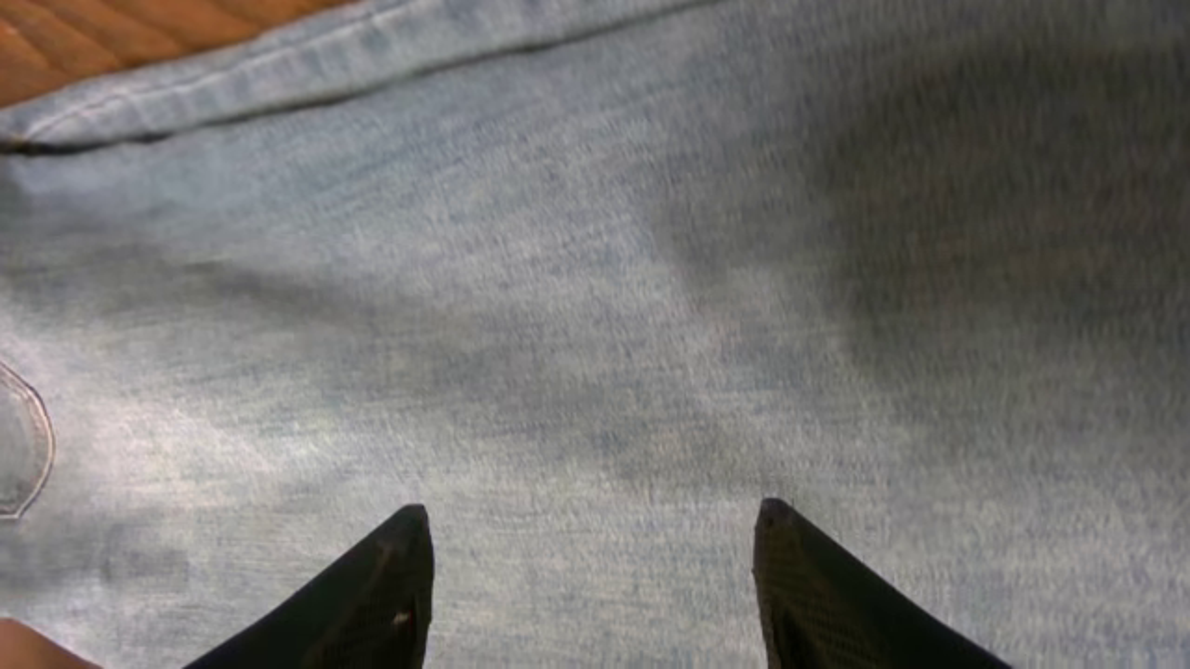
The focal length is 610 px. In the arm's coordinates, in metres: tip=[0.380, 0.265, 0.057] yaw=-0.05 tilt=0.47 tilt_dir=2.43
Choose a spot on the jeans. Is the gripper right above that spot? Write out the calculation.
Jeans: pixel (577, 270)
Going straight down, the gripper lands at: (688, 431)
Gap right in the picture ≈ -0.030 m
Gap up in the picture ≈ 0.042 m
Picture right, in the arm's axes = (cos(yaw), sin(yaw)) = (cos(-0.05), sin(-0.05)) = (0.999, -0.050)
Picture up, in the arm's axes = (-sin(yaw), cos(yaw)) = (0.050, 0.999)
Move = gap right × picture right + gap up × picture up = -0.030 × (0.999, -0.050) + 0.042 × (0.050, 0.999) = (-0.028, 0.043) m
Goal = tip + move = (0.380, 0.265) + (-0.028, 0.043) = (0.352, 0.308) m
Distance to move = √((-0.028)² + 0.043²) = 0.051 m
Lined up (within 0.02 m)? 0.051 ≥ 0.02, so no
